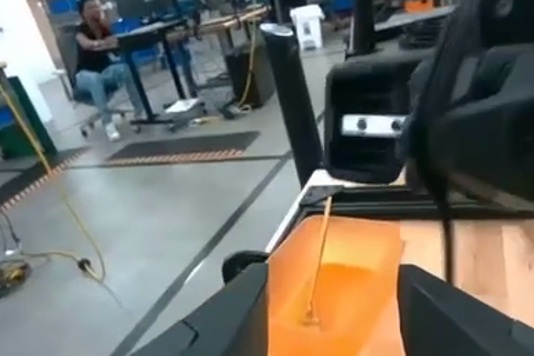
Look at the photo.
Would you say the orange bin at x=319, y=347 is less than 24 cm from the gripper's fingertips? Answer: no
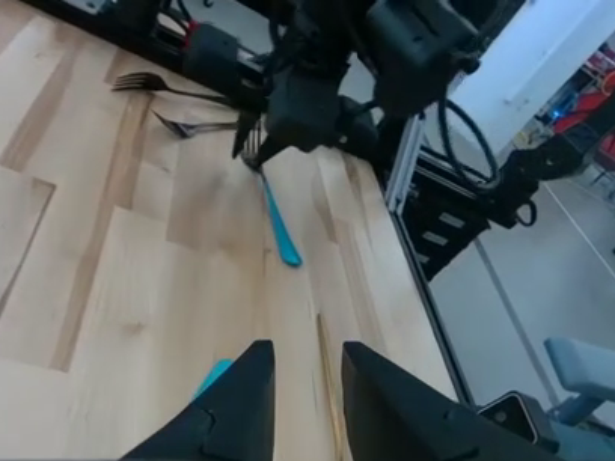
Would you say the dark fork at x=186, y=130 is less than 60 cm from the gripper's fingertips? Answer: yes
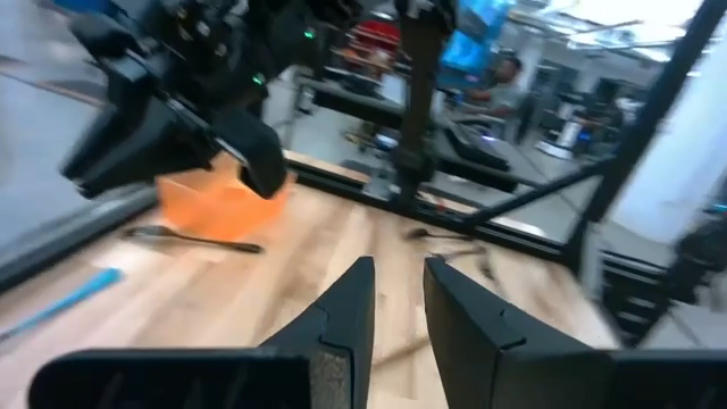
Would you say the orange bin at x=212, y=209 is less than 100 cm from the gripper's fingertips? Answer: yes
